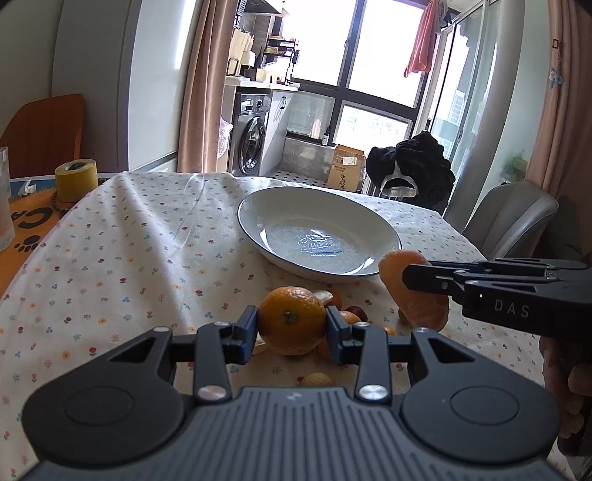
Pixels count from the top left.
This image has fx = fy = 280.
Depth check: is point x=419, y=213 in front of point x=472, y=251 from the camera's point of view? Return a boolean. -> false
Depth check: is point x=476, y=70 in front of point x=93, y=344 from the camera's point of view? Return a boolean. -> false
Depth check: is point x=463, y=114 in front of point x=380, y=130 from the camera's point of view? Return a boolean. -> true
